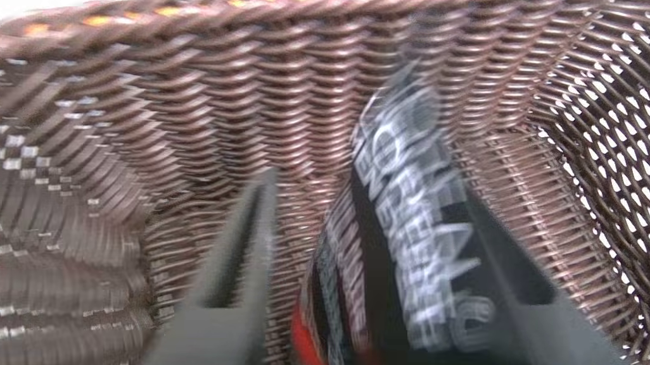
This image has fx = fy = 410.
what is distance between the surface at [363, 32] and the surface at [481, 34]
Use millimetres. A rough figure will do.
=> I'd say 55 millimeters.
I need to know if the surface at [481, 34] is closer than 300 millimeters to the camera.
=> yes
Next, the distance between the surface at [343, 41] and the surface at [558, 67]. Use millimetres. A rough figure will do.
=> Estimated: 123 millimeters.
